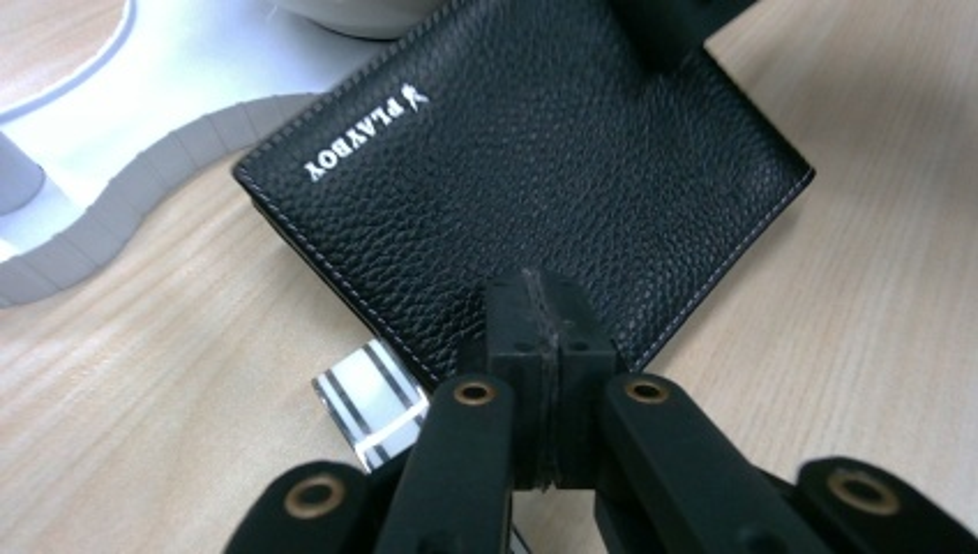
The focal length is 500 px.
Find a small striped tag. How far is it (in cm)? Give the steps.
Position in the image: (370, 409)
Opposite edges: (339, 427), (412, 379)
Size in the image = √((412 − 339)² + (427 − 379)²) = 87 px
Physical size ≈ 1.7 cm
Distance from the camera = focal length × physical size / size in the image = 500 × 1.7 / 87 = 9.8 cm
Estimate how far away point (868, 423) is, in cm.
11.8
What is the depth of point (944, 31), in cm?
20.3
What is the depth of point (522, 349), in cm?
7.6
